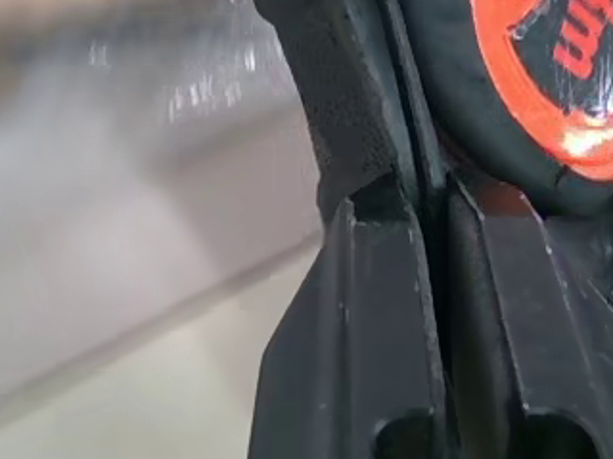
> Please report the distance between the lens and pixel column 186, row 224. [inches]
7.3 inches
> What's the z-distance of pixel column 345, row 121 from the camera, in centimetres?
9.6 centimetres
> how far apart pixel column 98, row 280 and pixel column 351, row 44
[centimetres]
10.0 centimetres
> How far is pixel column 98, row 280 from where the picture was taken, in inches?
6.7 inches
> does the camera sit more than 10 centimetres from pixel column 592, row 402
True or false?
False
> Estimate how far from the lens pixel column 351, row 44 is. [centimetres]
8.9 centimetres
